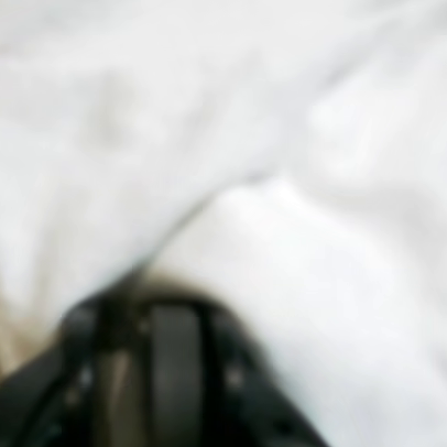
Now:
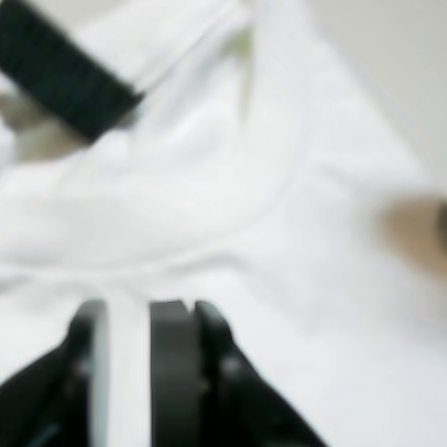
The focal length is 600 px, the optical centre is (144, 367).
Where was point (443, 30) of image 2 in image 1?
out of view
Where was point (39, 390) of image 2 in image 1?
on the gripper
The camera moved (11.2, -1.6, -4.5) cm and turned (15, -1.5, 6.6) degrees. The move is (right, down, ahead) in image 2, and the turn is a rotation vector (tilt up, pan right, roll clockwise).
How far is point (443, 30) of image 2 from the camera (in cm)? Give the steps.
In image 1: out of view, so can't triangulate
Depth ≈ 25.2 cm
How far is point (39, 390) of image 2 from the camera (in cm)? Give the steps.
In image 1: it moves with the camera, so can't triangulate
Depth ≈ 9.4 cm
